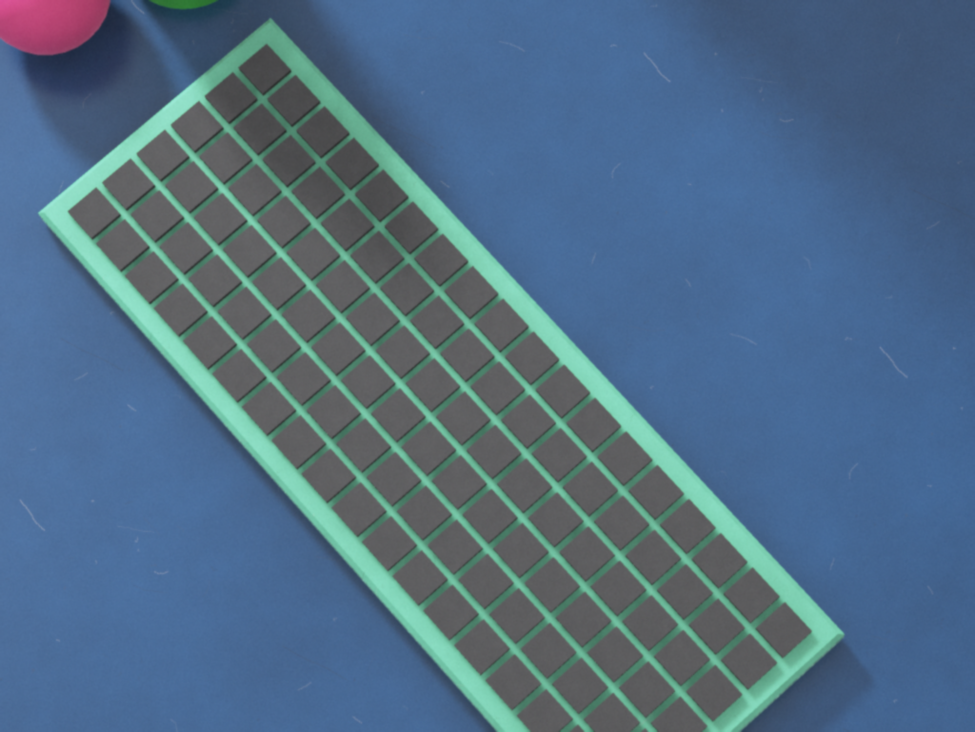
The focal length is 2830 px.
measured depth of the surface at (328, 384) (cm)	117.5
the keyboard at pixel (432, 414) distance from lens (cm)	117.0
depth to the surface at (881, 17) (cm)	121.8
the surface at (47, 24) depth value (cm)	118.6
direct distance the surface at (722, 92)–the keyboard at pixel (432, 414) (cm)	18.9
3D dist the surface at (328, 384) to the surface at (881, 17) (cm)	28.6
